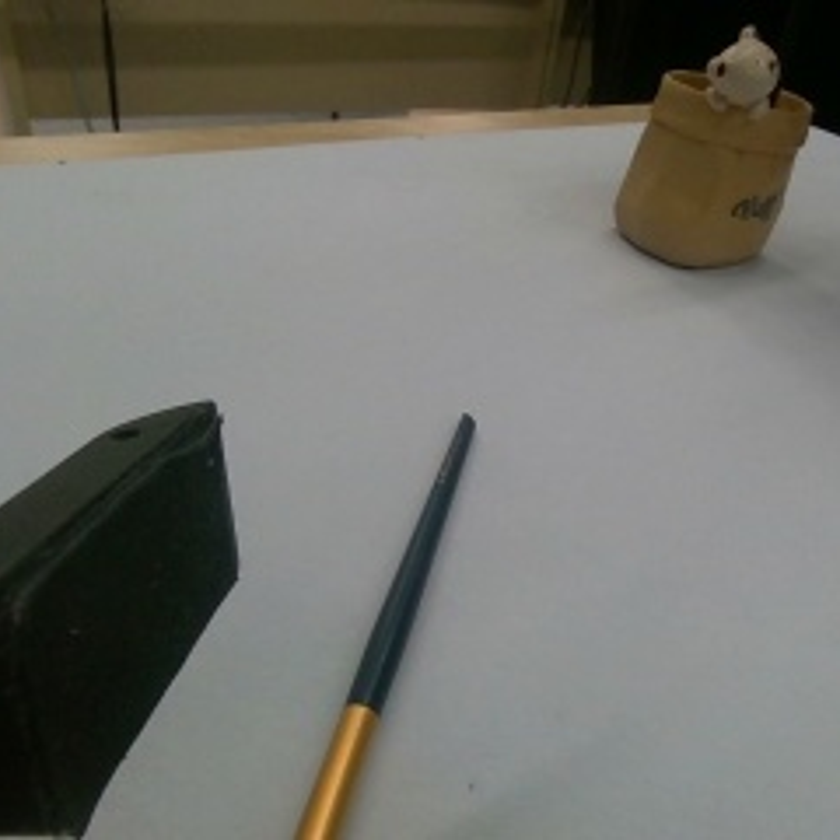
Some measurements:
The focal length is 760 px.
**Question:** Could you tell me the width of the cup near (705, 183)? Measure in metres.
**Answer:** My estimate is 0.073 m.

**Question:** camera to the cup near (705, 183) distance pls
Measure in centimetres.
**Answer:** Approximately 34.8 cm.

